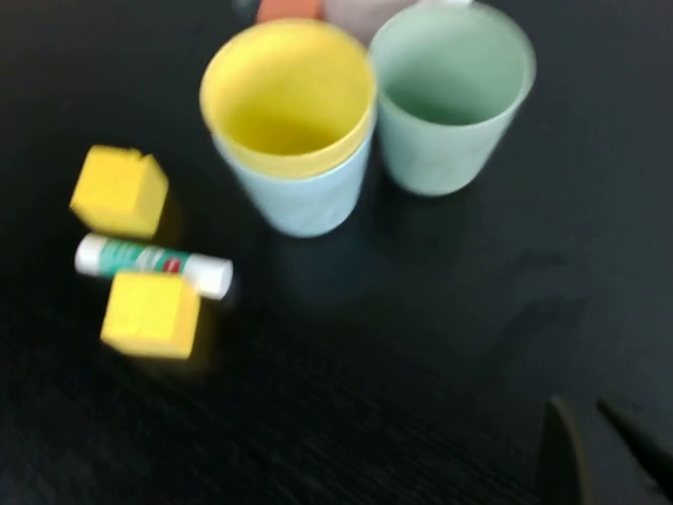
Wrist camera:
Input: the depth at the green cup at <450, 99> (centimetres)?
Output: 39.3
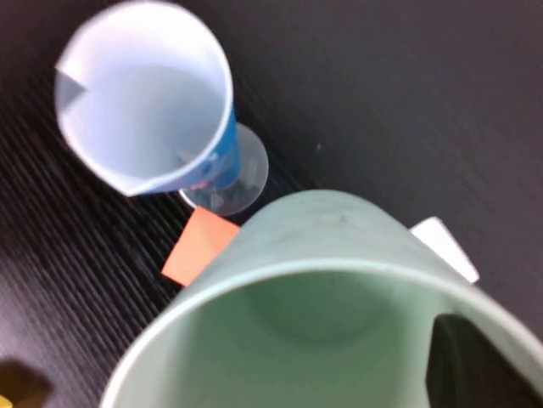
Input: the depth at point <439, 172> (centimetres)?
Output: 26.6
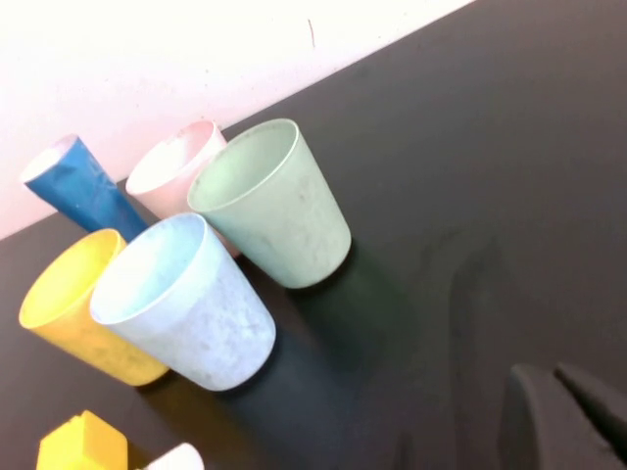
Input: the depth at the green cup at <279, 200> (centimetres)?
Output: 29.2
